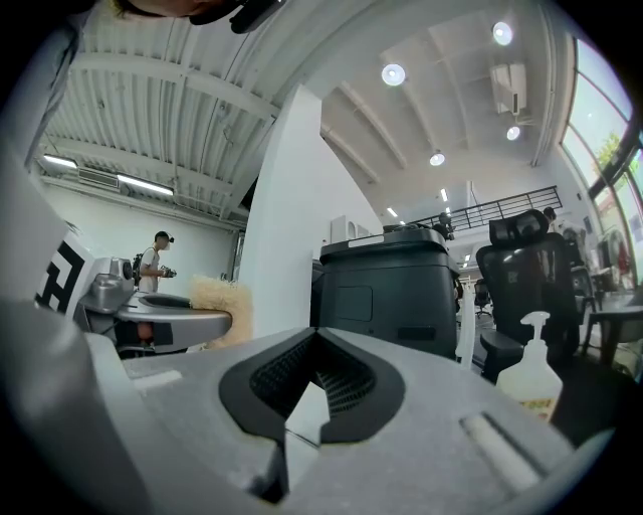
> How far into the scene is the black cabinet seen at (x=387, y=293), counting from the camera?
about 48 centimetres
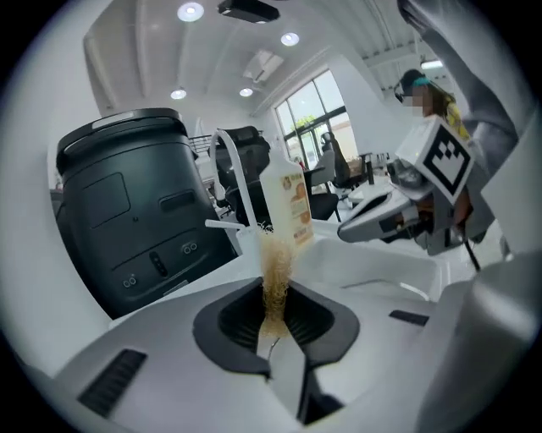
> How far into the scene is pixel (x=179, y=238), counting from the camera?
about 36 centimetres
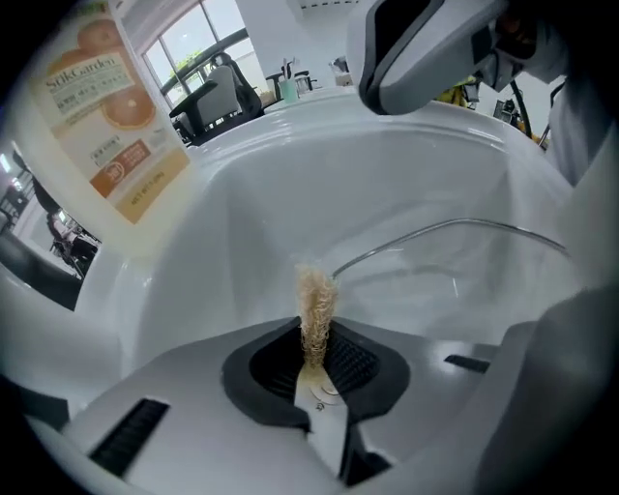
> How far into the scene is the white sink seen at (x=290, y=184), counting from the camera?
about 14 centimetres
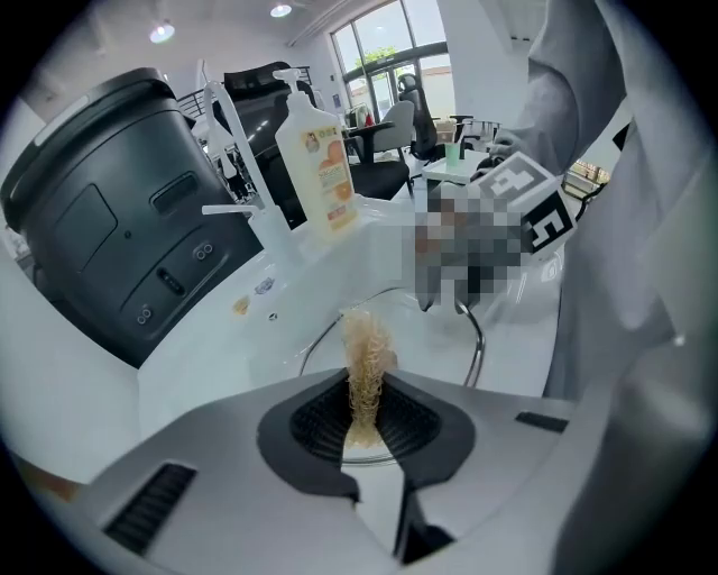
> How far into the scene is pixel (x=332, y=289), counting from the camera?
about 36 centimetres
